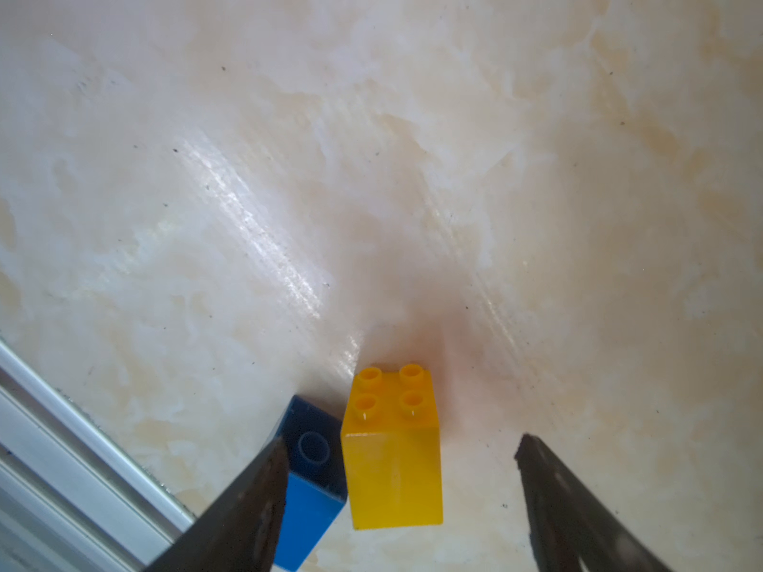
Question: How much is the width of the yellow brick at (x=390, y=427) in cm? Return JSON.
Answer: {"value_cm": 3.1}

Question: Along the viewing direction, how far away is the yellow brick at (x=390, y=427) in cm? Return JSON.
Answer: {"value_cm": 10.2}

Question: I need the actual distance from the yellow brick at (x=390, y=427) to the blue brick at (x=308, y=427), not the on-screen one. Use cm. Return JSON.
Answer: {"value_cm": 4.4}

